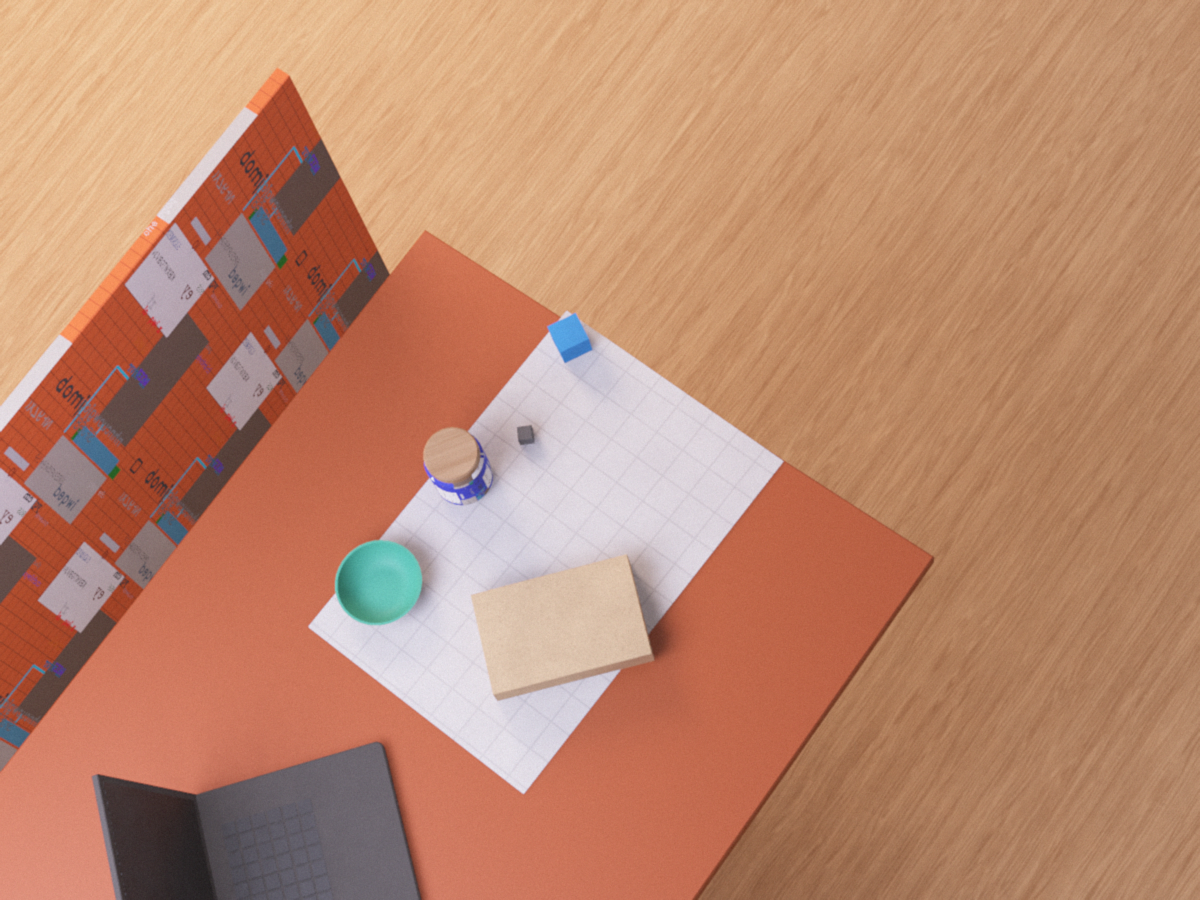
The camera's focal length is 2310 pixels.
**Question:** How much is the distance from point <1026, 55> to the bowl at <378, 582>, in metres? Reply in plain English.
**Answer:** Approximately 1.60 m.

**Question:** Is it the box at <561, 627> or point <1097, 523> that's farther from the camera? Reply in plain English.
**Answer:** Point <1097, 523>.

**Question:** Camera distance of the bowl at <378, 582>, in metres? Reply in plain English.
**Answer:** Somewhere near 2.82 m.

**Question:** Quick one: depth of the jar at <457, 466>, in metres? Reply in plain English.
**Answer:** It's 2.76 m away.

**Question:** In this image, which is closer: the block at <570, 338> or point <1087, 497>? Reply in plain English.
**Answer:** Should be the block at <570, 338>.

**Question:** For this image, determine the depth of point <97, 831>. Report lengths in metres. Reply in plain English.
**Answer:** I'd estimate 2.77 m.

